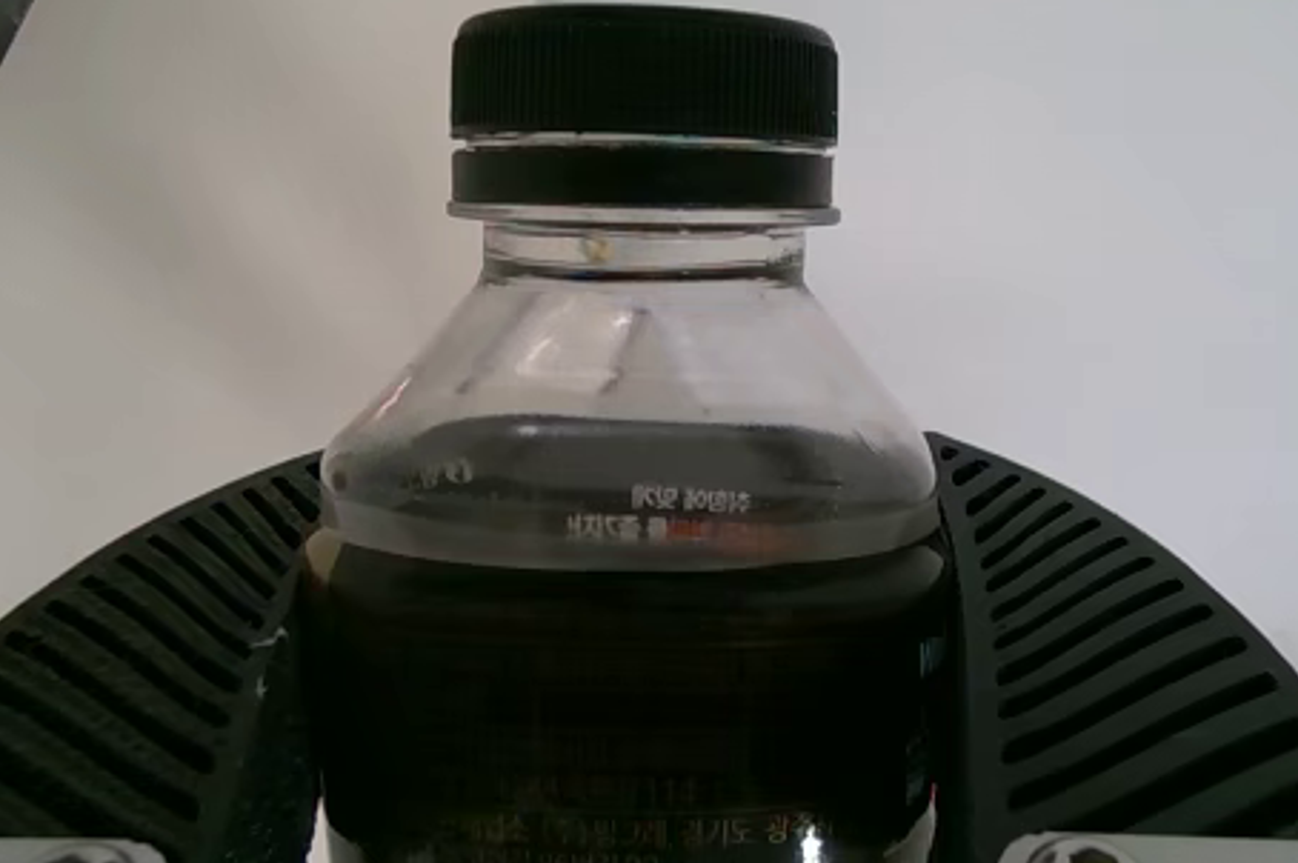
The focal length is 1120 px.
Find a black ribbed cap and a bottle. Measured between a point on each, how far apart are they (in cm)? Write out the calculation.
Black ribbed cap: pixel (627, 70), depth ≈ 9.5 cm
Bottle: pixel (627, 581), depth ≈ 8.9 cm
Difference across the image ≈ 4.3 cm
Depth difference = 9.5 − 8.9 = 0.6 cm
Distance = √(difference across the image² + depth difference²) = √(4.3² + 0.6²) = 4.3 cm
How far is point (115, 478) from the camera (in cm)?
39.9
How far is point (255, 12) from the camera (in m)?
0.42
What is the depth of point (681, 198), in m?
0.10
